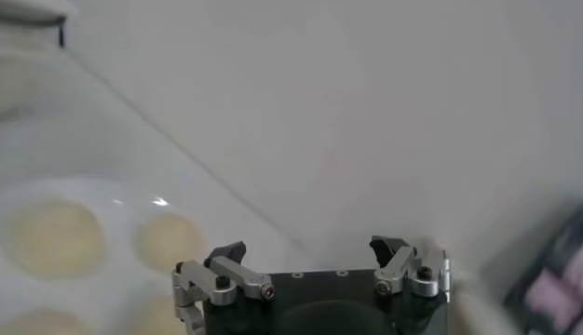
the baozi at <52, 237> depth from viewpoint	32.1cm
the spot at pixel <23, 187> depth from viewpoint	33.5cm
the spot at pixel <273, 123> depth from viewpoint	61.0cm
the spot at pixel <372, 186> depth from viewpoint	60.5cm
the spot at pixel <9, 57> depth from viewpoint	33.2cm
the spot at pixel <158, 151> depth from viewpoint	60.5cm
